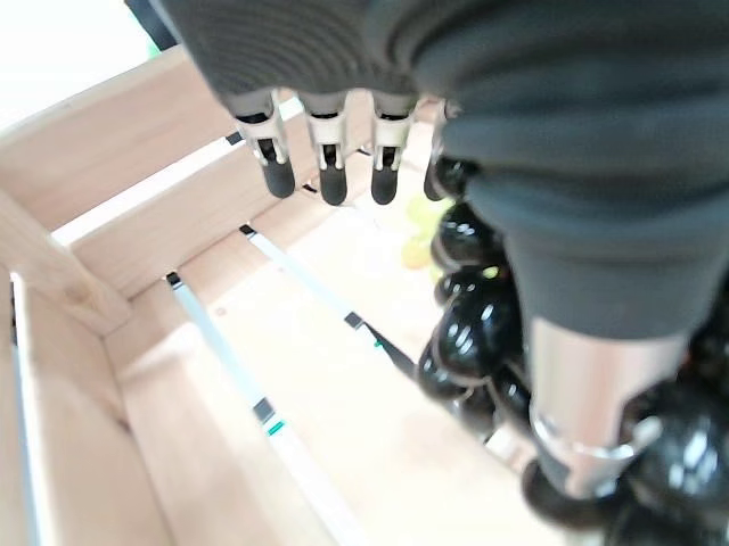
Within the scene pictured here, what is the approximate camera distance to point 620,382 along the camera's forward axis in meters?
0.07

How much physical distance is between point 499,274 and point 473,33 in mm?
76

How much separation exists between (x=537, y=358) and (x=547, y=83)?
0.06 metres

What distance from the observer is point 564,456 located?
0.09 meters

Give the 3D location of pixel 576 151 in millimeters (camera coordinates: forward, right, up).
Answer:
(52, 29, 20)

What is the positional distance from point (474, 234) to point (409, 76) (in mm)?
51

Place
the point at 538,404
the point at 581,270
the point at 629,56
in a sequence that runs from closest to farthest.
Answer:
the point at 629,56, the point at 581,270, the point at 538,404

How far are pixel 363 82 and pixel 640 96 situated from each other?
54mm

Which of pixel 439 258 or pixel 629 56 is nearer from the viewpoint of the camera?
pixel 629 56

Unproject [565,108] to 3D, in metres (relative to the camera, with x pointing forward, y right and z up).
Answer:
(0.051, 0.027, 0.026)

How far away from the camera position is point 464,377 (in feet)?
0.36

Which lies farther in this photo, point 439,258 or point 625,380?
point 439,258

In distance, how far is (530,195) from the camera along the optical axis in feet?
0.20

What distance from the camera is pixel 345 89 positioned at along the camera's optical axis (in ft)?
0.27

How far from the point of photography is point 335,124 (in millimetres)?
170

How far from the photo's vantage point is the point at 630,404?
77 mm

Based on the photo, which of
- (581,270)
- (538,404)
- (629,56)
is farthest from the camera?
(538,404)

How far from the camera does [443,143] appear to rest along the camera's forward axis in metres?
0.07

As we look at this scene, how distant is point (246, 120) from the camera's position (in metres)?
0.14

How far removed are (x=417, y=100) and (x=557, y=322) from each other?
0.12 meters

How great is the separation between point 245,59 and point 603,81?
0.07m

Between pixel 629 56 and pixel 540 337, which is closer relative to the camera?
pixel 629 56

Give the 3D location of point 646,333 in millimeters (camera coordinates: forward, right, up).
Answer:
(69, 53, -8)
